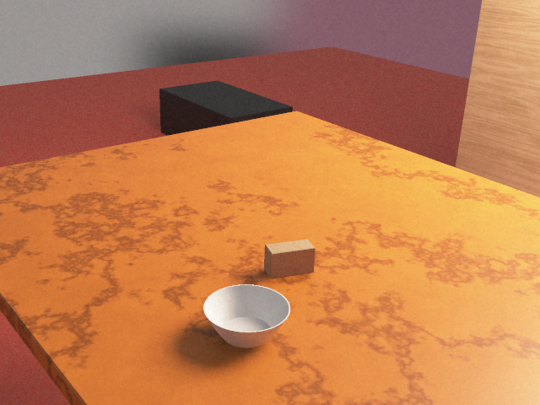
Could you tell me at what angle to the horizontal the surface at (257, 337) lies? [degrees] 61
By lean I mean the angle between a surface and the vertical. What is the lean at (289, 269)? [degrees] 0
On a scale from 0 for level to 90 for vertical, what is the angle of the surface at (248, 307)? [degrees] 57
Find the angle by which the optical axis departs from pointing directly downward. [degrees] 66
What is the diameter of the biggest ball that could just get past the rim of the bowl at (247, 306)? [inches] 3.8
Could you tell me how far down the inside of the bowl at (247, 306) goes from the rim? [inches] 1.3
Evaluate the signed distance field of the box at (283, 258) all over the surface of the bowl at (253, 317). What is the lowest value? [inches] 3.1
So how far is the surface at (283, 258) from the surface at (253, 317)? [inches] 4.5
